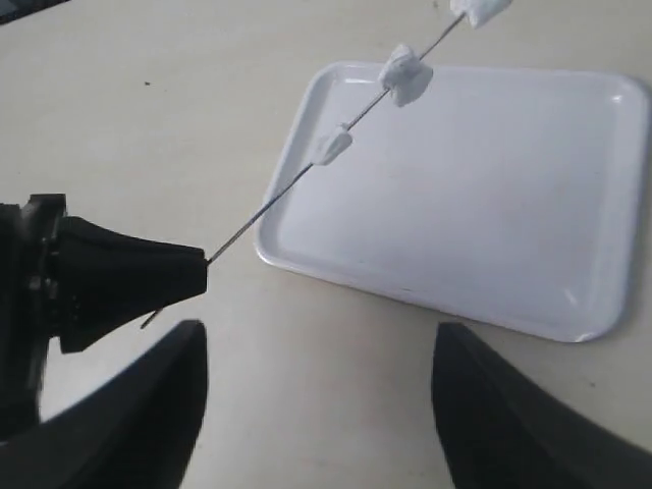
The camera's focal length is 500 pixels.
the tray @ x=481, y=203 lateral position vs fingertips: Right by 11.5 cm.
forward reach from fingertips to the tray @ x=481, y=203: 23.8 cm.
